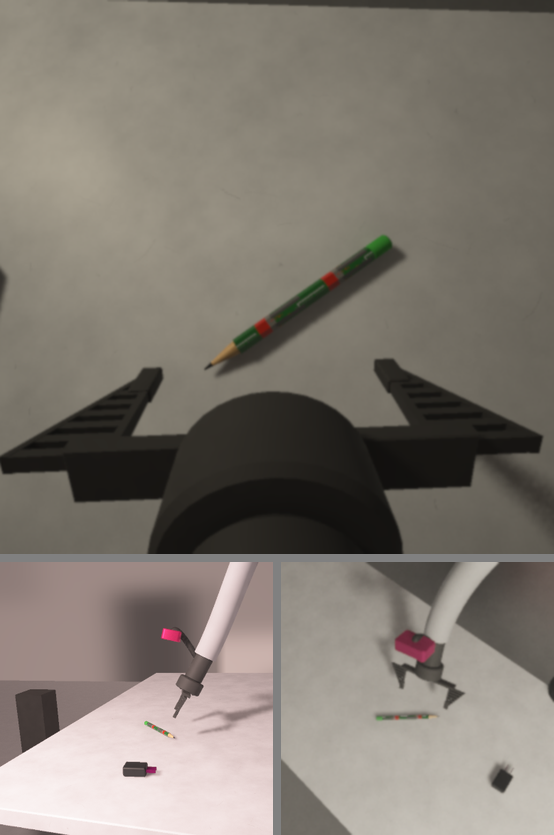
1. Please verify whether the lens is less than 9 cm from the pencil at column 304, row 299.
No
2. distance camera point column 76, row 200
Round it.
25 cm
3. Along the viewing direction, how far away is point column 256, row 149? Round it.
25 cm
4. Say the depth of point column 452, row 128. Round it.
24 cm
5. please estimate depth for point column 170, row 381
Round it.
21 cm
